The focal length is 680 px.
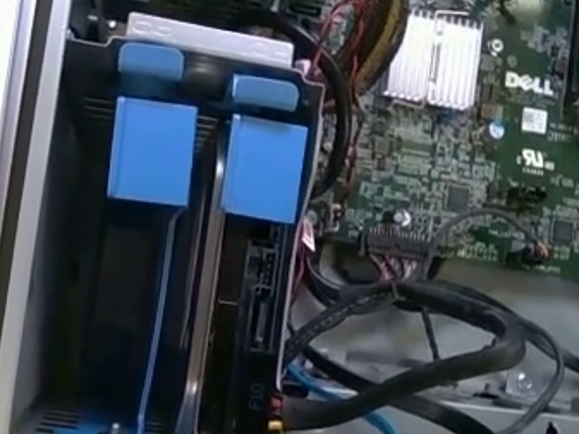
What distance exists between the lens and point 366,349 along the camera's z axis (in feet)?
1.098

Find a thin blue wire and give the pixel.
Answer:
[378,422]

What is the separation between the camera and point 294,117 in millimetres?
184

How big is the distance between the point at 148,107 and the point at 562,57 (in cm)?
26.1

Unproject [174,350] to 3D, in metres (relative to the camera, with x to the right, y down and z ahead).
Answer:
(-0.033, 0.039, 0.193)

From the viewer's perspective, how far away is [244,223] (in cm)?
18.2

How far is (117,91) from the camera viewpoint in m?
0.178

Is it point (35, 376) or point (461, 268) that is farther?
point (461, 268)

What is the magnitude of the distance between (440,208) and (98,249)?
6.45 inches

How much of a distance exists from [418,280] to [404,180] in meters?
0.048

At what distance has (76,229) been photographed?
0.298 m

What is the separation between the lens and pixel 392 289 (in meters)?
0.319

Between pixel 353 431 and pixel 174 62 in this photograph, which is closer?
pixel 174 62

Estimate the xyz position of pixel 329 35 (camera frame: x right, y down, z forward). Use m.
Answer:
(0.018, -0.085, 0.335)

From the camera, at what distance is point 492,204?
34.7cm

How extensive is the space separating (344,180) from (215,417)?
0.572 feet

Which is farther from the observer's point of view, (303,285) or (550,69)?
(550,69)

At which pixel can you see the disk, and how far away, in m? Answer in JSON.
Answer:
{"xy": [220, 270], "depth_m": 0.180}

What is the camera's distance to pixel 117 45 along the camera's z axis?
0.176m
